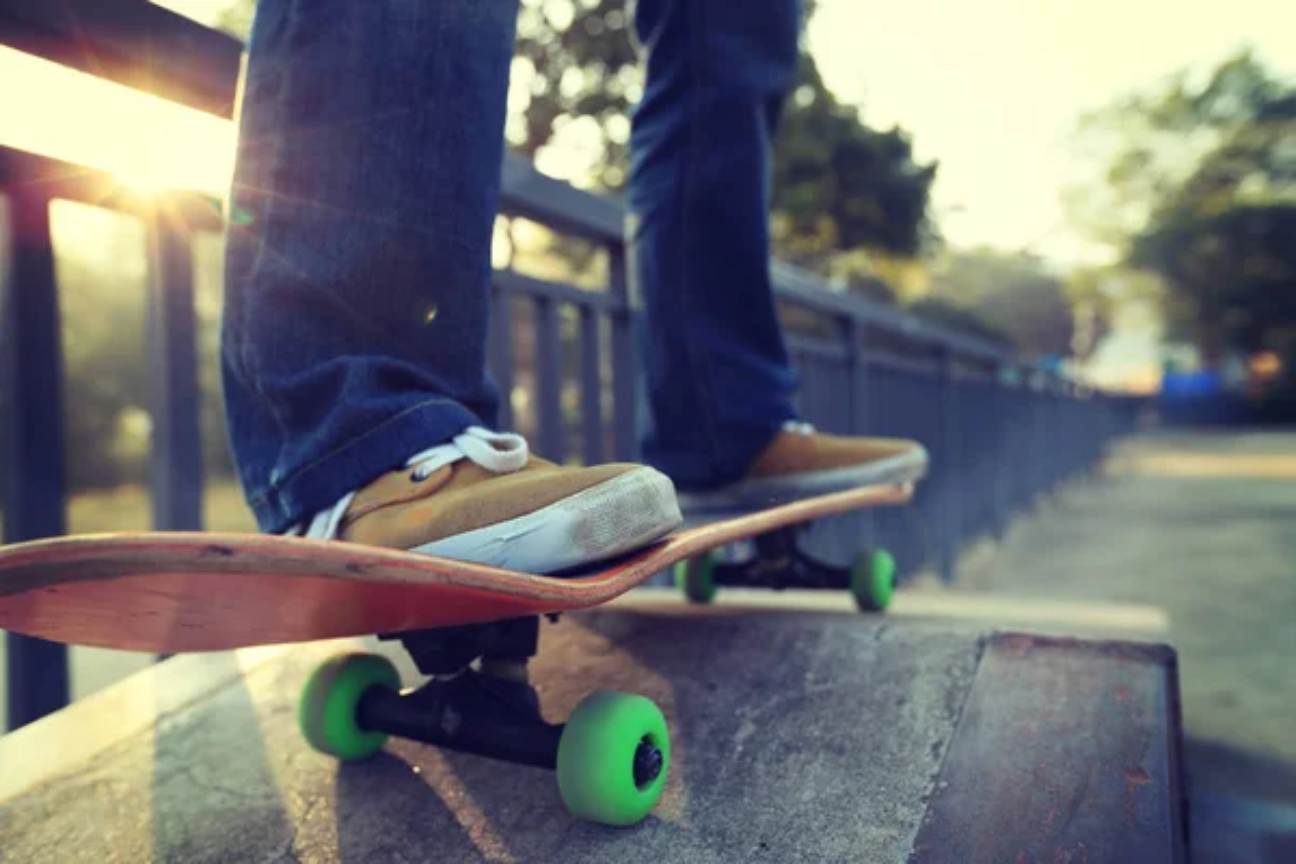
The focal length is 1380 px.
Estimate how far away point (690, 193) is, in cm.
104.5
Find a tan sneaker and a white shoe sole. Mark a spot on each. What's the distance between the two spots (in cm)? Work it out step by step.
Tan sneaker: pixel (504, 506), depth ≈ 71.1 cm
White shoe sole: pixel (573, 528), depth ≈ 71.1 cm
Gap across the image ≈ 3.7 cm
Depth gap = 71.1 - 71.1 = 0.0 cm
Straight-line distance = √(gap across the image² + depth gap²) = √(3.7² + 0.0²) = 3.7 cm
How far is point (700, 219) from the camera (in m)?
1.043
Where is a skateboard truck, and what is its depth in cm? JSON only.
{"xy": [493, 716], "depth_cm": 78.0}
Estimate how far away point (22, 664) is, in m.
0.960
